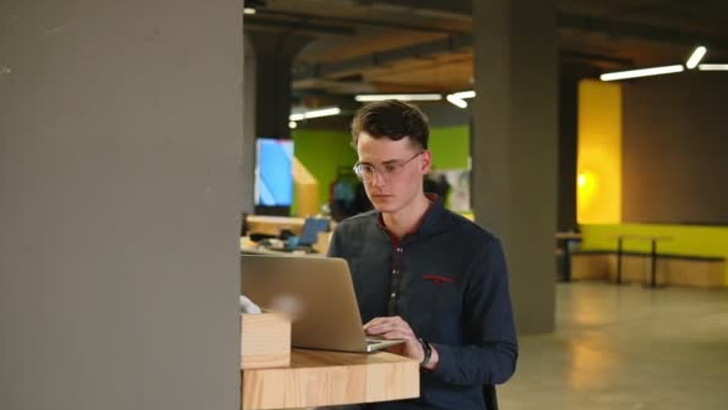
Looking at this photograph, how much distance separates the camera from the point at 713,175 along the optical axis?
18.8 m

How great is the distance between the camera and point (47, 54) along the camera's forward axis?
1.61 m

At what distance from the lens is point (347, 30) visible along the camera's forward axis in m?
16.3

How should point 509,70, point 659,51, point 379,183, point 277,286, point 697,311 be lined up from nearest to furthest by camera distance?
1. point 277,286
2. point 379,183
3. point 509,70
4. point 697,311
5. point 659,51

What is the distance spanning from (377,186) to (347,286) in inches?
24.8

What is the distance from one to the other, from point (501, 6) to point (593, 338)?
343 centimetres

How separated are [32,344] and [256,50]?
14.7 meters

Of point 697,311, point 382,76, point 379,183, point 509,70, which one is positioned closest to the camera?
point 379,183

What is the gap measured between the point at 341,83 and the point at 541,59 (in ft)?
46.2

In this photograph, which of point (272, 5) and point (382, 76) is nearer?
point (272, 5)

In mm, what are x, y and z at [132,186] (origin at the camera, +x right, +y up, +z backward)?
(-390, 30, -1678)

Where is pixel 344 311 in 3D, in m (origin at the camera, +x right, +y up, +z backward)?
(-0.04, -0.23, -2.13)

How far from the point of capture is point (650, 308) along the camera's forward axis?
12876 mm

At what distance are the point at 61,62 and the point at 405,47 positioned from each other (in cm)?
1667

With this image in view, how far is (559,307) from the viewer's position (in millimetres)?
12820

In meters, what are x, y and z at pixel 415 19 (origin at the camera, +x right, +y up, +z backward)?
(0.81, 2.92, -15.69)

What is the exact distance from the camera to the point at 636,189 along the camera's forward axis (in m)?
20.2

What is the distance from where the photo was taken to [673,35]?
15724 mm

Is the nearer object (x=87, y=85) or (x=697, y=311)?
(x=87, y=85)

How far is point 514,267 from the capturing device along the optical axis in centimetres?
1015

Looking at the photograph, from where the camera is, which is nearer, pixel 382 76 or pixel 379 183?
pixel 379 183

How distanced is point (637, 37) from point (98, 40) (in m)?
14.8

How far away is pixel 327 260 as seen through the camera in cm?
213
